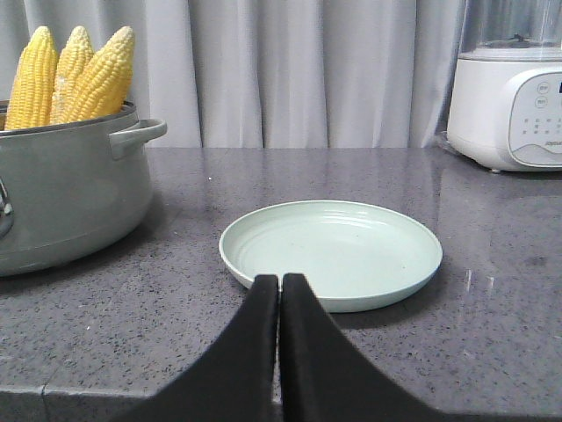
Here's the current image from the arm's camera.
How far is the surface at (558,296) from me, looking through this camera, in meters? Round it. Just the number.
0.36
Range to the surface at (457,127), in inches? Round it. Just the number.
28
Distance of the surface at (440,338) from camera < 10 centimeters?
nope
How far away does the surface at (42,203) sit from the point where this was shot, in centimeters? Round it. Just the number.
36
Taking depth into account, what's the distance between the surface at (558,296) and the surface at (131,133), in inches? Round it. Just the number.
15
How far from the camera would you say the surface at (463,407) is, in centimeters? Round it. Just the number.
25
